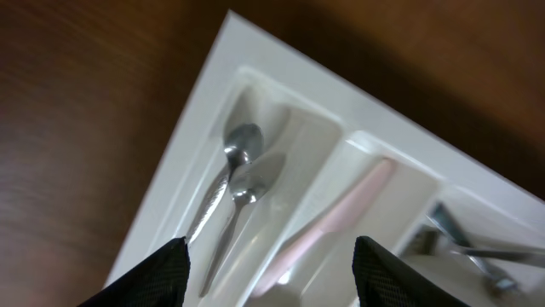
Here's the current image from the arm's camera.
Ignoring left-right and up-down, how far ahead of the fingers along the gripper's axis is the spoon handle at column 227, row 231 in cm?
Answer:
11.3
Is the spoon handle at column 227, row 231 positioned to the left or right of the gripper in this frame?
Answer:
left
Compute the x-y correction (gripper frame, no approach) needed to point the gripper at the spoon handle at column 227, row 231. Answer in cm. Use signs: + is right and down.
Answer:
[-3.9, 9.1]
